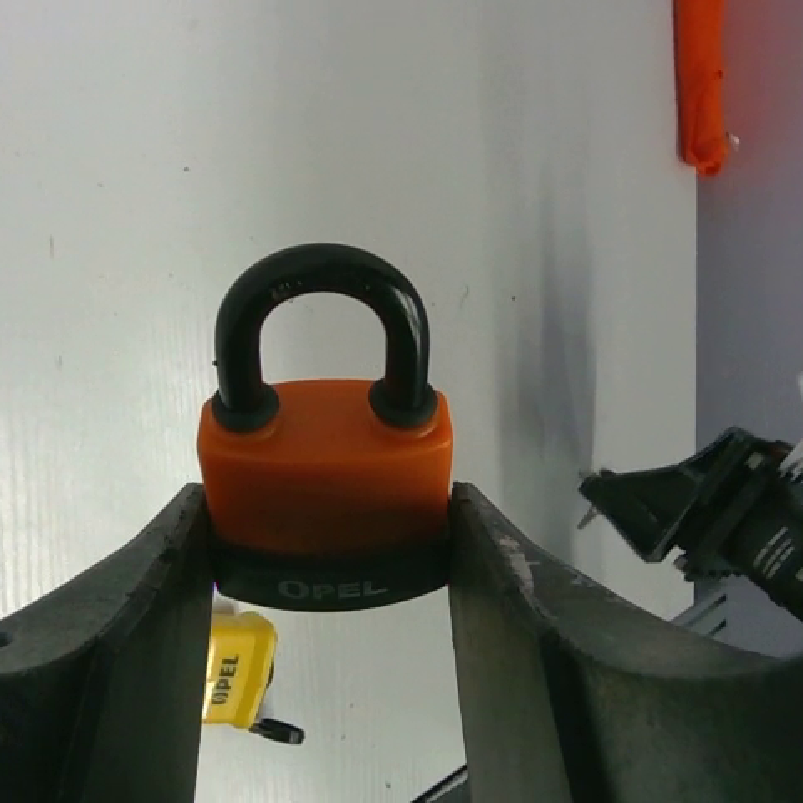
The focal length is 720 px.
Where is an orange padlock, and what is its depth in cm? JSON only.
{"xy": [325, 450], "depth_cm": 12.1}
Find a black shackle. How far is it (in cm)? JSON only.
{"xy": [320, 266], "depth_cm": 10.5}
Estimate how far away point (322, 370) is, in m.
0.38
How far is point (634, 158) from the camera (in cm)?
60.4
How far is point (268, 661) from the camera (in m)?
0.32
